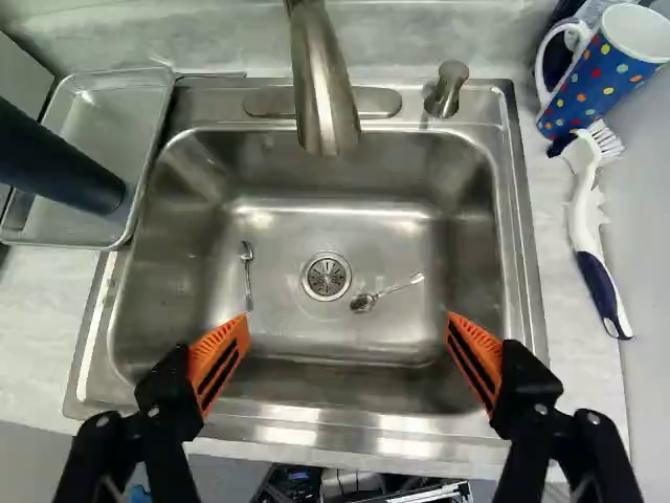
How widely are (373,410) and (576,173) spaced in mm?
437

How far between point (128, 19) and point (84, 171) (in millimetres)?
254

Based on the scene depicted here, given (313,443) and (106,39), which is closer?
(313,443)

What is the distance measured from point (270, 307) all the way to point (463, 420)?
0.41 m

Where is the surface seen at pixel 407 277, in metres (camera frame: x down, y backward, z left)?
(0.034, -0.558, -0.140)

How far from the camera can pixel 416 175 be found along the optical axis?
0.49 m

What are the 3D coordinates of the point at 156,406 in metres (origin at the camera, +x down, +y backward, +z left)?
(0.060, -0.103, 0.079)

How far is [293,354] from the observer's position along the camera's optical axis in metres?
0.53

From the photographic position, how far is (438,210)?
535 millimetres

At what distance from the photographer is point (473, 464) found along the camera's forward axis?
0.29 meters

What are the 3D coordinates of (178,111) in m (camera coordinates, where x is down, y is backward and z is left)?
(-0.257, -0.423, 0.284)

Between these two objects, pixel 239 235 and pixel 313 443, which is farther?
pixel 239 235

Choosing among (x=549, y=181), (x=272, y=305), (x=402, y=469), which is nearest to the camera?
(x=402, y=469)

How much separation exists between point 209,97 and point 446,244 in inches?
19.99

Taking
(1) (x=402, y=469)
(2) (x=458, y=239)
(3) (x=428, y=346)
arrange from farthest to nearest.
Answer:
(3) (x=428, y=346), (2) (x=458, y=239), (1) (x=402, y=469)

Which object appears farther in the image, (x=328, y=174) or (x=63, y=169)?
(x=328, y=174)

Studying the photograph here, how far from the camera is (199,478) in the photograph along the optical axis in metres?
1.04

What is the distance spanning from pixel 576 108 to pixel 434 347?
0.43 meters

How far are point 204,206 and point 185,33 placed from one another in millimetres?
282

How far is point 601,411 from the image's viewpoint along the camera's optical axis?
292mm

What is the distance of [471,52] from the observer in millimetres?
392

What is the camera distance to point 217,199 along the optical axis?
0.54 meters

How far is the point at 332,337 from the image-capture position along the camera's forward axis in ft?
1.77
